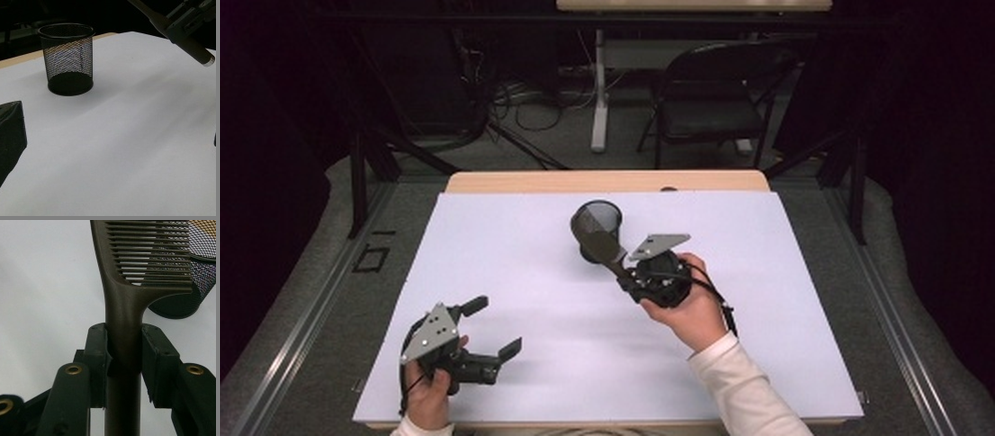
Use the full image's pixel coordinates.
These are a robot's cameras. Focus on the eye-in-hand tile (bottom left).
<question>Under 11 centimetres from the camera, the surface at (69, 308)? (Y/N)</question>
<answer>N</answer>
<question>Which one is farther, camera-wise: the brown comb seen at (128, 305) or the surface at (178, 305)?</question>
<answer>surface at (178, 305)</answer>
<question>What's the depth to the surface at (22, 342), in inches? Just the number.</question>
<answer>8.9</answer>
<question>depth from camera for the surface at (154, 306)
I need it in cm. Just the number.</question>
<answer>24.9</answer>
